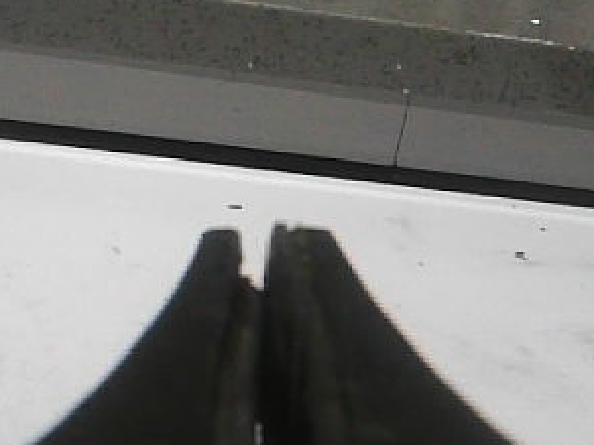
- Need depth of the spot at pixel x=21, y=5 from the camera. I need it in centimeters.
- around 50 centimeters
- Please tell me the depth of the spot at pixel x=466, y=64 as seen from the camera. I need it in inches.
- around 21 inches
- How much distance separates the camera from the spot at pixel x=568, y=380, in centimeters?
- around 43 centimeters
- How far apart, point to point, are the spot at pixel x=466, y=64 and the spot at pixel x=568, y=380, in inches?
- around 7 inches
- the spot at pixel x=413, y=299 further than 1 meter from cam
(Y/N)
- N
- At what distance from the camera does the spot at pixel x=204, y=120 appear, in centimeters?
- around 54 centimeters
